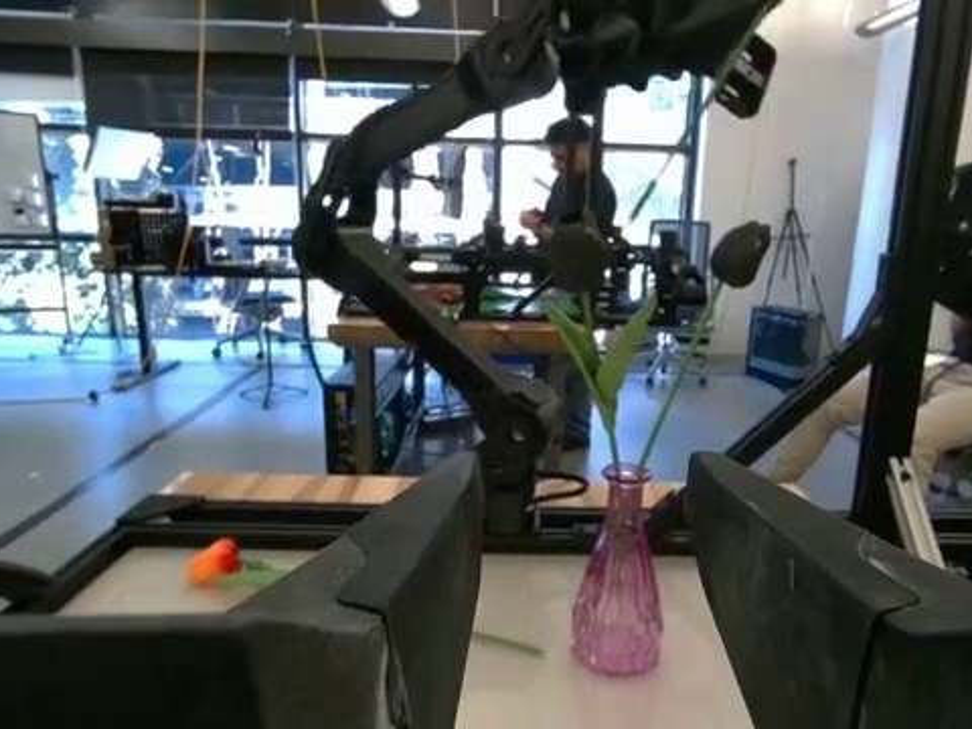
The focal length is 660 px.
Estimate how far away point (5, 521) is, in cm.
235.9
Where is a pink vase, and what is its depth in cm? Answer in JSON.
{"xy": [620, 606], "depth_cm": 46.9}
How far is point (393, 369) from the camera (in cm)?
251.3
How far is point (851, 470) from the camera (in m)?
3.029
